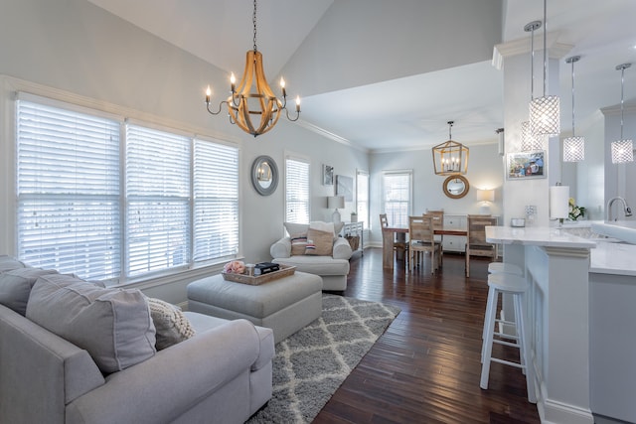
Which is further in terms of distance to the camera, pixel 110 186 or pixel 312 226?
pixel 312 226

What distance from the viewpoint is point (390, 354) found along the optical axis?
7.87 feet

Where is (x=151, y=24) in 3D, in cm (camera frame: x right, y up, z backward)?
(-167, 189, -290)

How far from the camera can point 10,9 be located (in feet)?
6.84

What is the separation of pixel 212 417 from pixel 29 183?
7.35 feet

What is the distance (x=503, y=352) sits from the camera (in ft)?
8.07

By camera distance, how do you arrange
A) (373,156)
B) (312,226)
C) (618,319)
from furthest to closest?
(373,156)
(312,226)
(618,319)

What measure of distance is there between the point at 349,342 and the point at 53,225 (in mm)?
2641

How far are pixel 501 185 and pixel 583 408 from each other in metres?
6.35

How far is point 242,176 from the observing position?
13.6 ft

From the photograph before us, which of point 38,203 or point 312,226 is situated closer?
point 38,203

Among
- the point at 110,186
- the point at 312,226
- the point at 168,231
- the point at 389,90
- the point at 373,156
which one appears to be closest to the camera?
the point at 110,186

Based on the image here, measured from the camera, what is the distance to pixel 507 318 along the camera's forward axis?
2.77 meters

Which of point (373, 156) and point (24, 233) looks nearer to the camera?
point (24, 233)

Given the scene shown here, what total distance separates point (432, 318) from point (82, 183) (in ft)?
11.9

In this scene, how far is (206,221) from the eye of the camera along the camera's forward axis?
11.9ft

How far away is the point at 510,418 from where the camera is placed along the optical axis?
170 cm

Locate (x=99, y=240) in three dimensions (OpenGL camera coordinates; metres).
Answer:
(-1.97, -0.26, -2.60)

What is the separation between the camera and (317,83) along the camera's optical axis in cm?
411

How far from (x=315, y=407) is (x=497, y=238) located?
4.96 feet

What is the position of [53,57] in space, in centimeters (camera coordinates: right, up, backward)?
(-212, 124, -231)

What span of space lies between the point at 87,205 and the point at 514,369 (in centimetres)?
373

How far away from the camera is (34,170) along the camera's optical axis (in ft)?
7.29
